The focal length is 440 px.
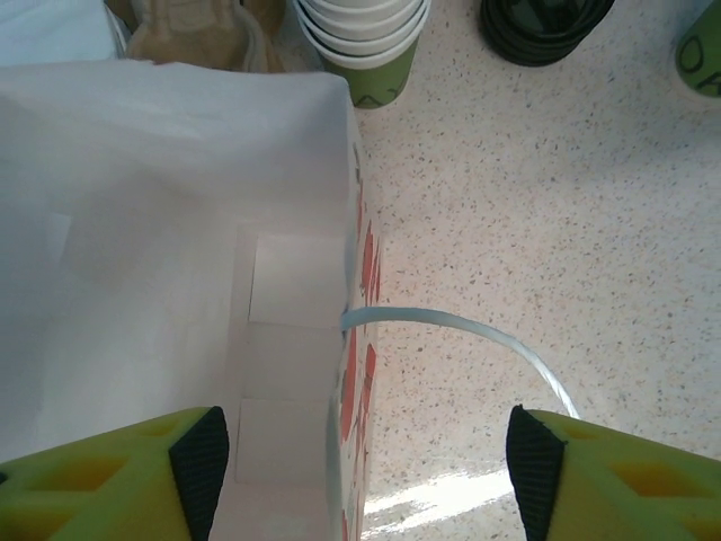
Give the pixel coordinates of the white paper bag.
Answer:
(169, 225)

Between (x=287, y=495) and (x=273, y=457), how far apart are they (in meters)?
0.033

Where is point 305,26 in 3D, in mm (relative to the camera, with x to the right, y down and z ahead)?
(-34, -153, 275)

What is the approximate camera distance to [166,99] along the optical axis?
0.133 meters

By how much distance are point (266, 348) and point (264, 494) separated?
11.9 centimetres

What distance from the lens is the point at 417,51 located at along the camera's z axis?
15.21 inches

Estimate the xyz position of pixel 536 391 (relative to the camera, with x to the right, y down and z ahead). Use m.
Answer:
(0.143, 0.099, 0.354)

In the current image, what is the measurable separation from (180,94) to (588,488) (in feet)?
0.450

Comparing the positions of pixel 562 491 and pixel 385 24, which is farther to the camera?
pixel 385 24

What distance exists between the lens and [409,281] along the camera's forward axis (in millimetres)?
369

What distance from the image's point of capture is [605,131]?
36.9cm

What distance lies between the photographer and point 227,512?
14.22 inches

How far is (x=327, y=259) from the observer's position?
1.231 ft

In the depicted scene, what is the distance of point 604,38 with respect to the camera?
1.232ft

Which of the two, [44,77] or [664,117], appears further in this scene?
[664,117]

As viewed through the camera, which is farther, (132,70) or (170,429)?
(132,70)

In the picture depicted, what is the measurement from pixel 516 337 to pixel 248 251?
236 millimetres

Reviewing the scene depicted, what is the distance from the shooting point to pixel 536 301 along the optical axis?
360 mm
